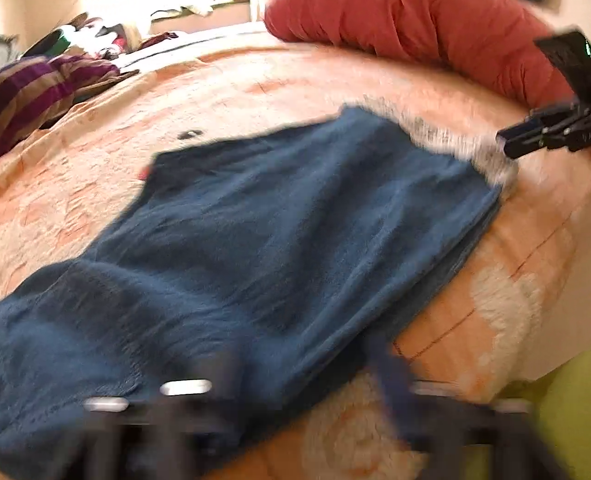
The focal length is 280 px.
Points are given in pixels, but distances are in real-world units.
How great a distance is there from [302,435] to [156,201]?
0.19 meters

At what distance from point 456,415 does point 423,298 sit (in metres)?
0.09

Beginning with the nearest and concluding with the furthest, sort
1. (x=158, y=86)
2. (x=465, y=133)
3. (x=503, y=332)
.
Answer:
1. (x=503, y=332)
2. (x=465, y=133)
3. (x=158, y=86)

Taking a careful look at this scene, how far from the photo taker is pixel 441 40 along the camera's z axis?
1.641 ft

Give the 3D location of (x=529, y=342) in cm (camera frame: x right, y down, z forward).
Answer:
(15.2, 6.3, 12.8)

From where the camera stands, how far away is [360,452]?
99 mm

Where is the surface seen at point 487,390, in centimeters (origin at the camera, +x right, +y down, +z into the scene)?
(10.7, 8.2, 11.5)

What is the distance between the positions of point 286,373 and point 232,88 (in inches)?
18.30

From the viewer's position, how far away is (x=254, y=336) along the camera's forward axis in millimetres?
128

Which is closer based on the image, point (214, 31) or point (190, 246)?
point (190, 246)

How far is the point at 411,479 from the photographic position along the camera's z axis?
0.09 meters

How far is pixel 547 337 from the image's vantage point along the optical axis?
0.13 m

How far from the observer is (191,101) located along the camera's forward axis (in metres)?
0.40

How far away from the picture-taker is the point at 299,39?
0.73 meters

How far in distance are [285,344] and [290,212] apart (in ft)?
0.29

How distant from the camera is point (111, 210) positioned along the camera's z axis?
0.23 meters

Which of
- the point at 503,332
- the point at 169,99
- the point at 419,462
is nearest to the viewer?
the point at 419,462

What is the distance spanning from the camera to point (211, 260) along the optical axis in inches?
6.32

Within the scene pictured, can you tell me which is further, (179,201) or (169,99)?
(169,99)

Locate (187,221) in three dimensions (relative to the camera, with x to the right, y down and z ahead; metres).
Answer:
(-0.072, -0.013, 0.179)

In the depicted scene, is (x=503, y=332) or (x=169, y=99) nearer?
(x=503, y=332)

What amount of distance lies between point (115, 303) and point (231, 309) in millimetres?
70

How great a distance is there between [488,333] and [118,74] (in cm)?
99.2
